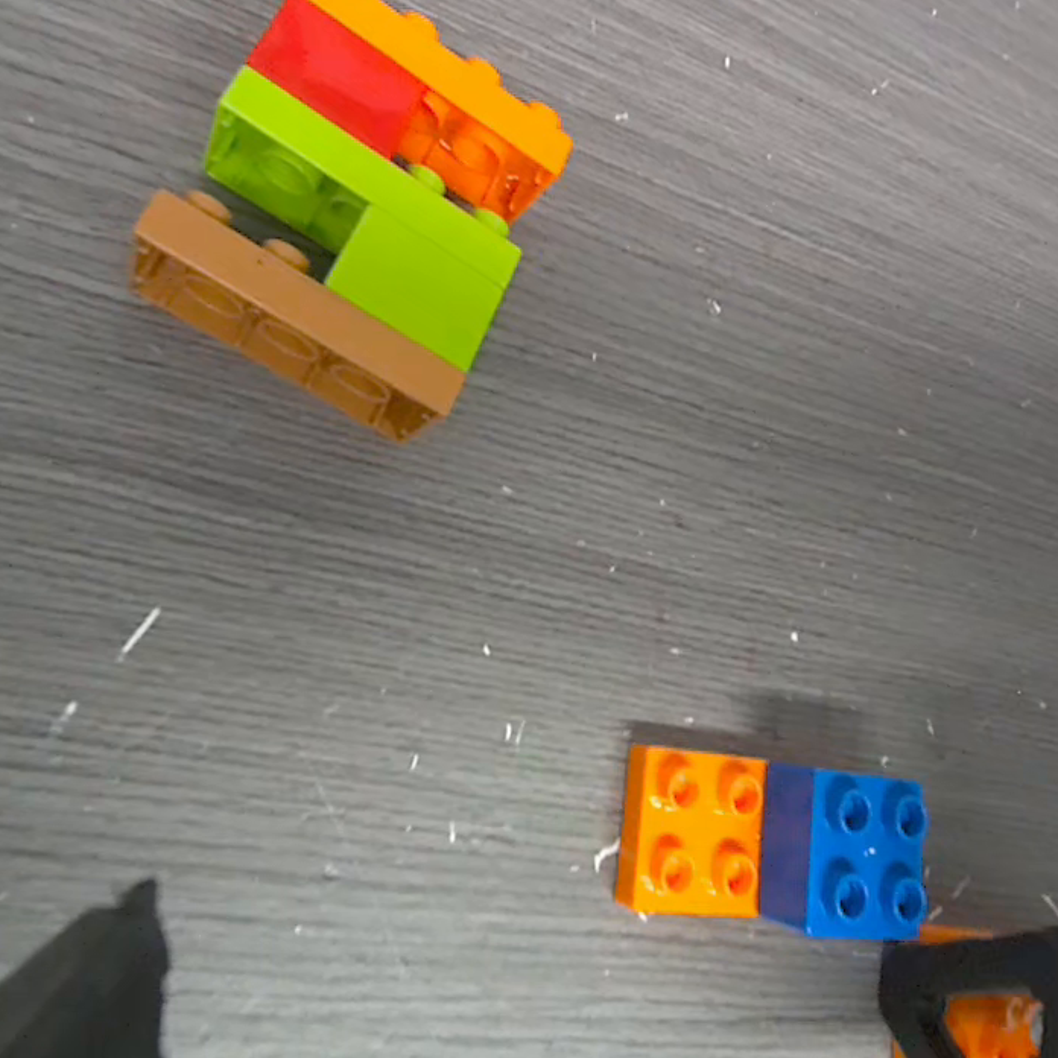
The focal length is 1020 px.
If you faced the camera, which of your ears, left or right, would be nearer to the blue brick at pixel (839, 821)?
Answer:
Left.
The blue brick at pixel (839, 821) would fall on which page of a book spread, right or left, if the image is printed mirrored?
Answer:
Left.
